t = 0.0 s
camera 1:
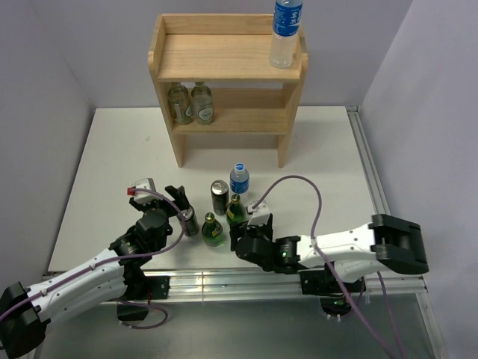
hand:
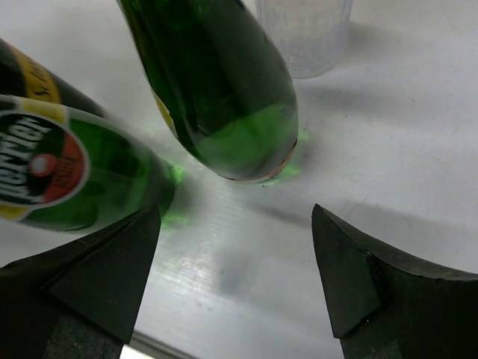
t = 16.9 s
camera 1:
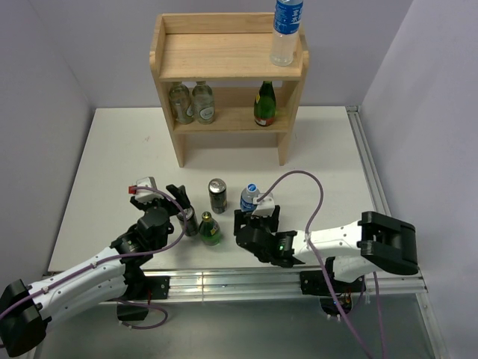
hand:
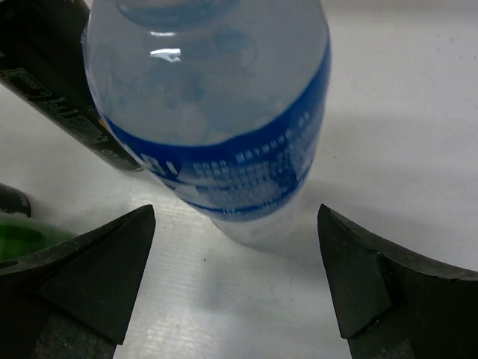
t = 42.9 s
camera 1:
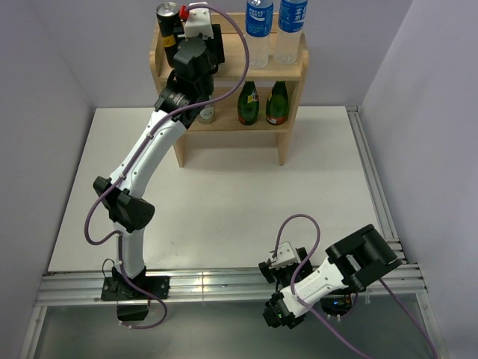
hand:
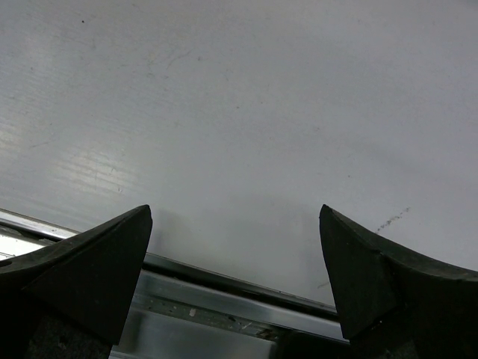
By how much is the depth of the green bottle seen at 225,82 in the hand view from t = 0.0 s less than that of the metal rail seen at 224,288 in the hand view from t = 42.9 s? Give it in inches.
2.8 inches
